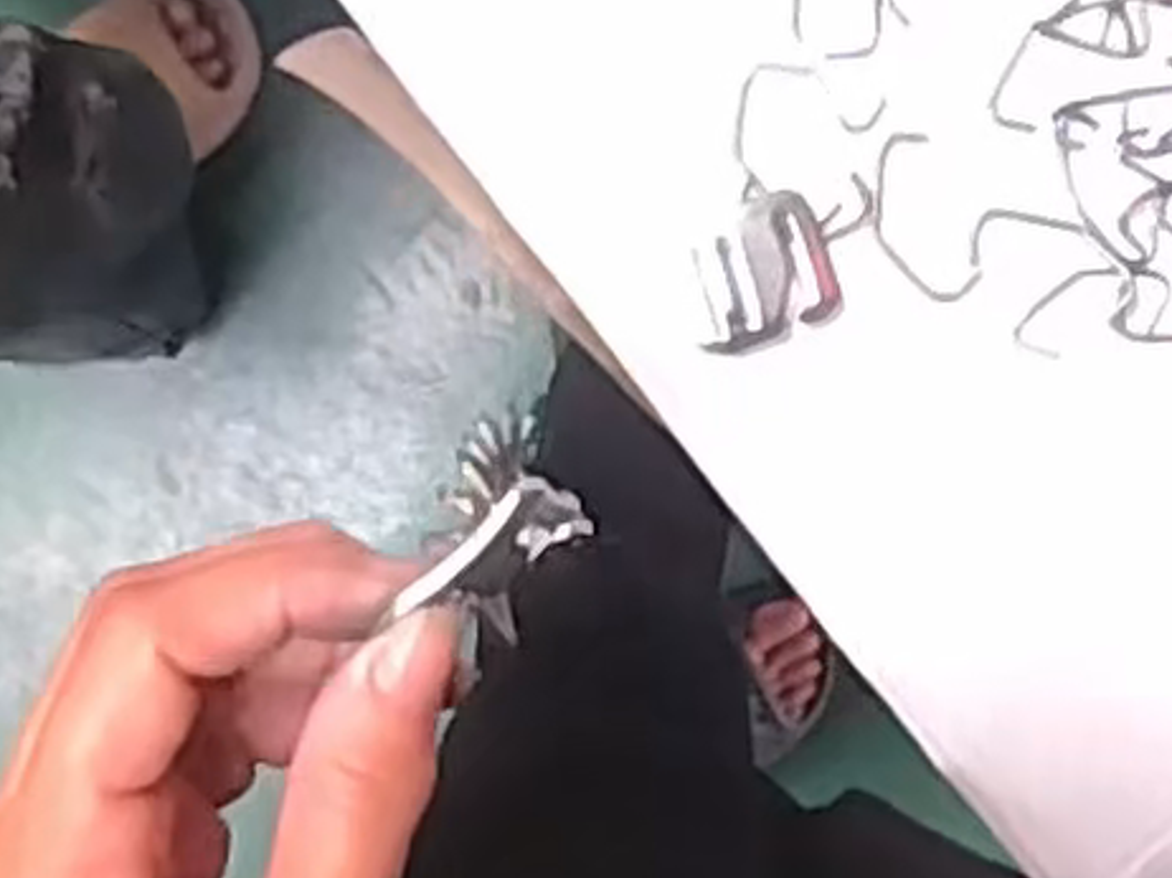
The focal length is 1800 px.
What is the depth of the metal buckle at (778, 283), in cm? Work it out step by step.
Opposite edges: (751, 190), (751, 353)
Real size ≈ 3.7 cm
Size in the image = 353 − 190 = 163 px
Distance from the camera = focal length × real size ÷ size in the image = 1800 × 3.7 ÷ 163 = 40.9 cm
